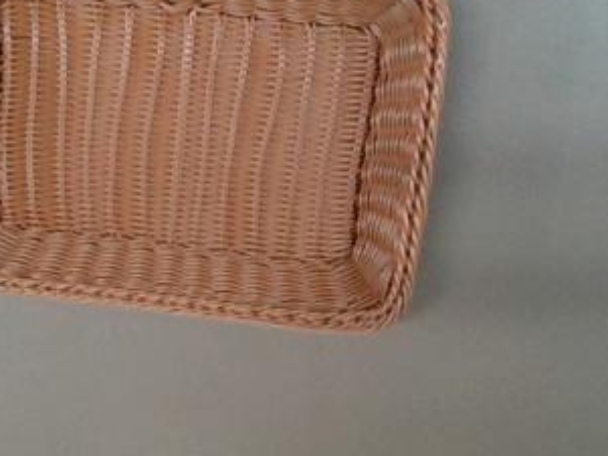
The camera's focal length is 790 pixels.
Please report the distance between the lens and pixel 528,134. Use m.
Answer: The depth is 0.595m.
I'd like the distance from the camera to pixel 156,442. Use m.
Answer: The depth is 0.625m.
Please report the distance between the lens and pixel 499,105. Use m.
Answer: Around 0.590m.
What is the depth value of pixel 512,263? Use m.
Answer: It's about 0.613m away.
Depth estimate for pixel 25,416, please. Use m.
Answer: Pixel 25,416 sits about 0.616m away.
